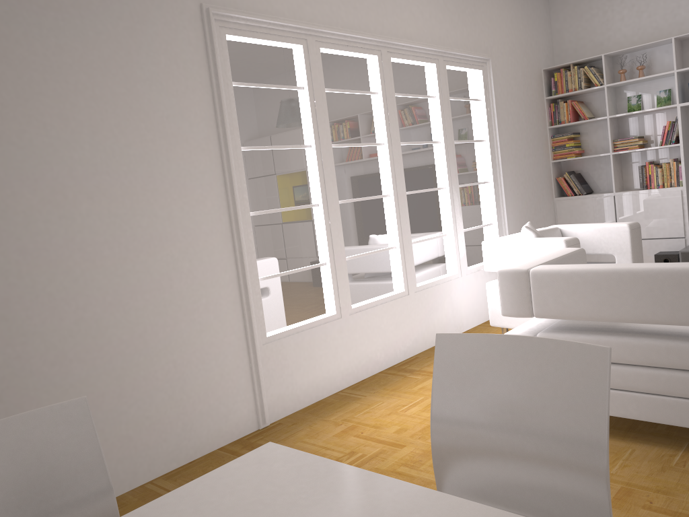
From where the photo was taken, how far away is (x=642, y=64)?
6.29 metres

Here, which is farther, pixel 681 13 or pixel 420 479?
pixel 681 13

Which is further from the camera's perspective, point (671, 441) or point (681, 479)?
point (671, 441)

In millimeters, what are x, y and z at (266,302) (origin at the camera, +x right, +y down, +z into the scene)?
(-494, 357, 3762)

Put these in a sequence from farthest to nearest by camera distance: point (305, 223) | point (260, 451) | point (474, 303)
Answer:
point (474, 303) → point (305, 223) → point (260, 451)

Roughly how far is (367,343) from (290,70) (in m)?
2.00

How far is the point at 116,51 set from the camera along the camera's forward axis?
304 centimetres

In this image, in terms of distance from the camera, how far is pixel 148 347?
311 centimetres

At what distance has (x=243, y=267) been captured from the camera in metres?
3.55

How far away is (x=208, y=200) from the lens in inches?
134

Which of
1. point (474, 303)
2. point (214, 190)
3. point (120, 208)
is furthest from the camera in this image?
point (474, 303)

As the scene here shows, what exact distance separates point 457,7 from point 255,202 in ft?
9.91

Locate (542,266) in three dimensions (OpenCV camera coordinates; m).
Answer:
(1.02, 0.11, 3.08)

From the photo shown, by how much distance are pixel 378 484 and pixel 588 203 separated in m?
6.01

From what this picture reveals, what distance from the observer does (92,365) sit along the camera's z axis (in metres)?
2.89

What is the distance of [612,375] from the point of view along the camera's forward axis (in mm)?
2862

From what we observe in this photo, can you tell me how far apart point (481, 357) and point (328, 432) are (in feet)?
6.75

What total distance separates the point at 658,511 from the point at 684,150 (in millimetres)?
4688

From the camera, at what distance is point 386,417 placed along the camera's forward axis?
11.7ft

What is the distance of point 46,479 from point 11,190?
169 centimetres

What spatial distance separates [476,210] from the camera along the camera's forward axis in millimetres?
5680

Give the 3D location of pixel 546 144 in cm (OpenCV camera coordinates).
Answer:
(228, -115, 674)

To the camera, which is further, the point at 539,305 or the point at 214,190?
the point at 214,190
